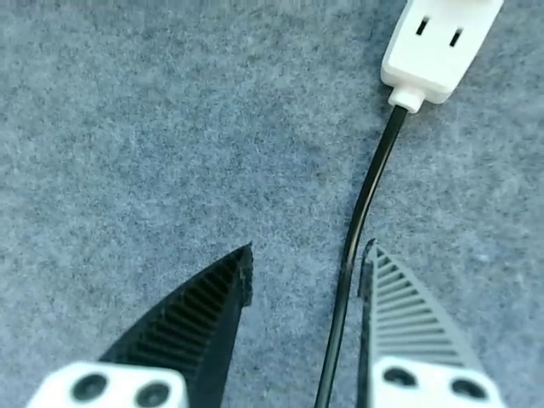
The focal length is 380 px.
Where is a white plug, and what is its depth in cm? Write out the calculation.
Position in the image: (439, 34)
Edges: (396, 26), (470, 64)
Apparent size = sqrt((470 - 396)**2 + (64 - 26)**2) = 83 px
Actual size ~ 3.1 cm
Depth = focal length * actual size / apparent size = 380 * 3.1 / 83 = 14.2 cm
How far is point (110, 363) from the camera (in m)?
0.08
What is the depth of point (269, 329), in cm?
18.5
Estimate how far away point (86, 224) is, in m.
0.21
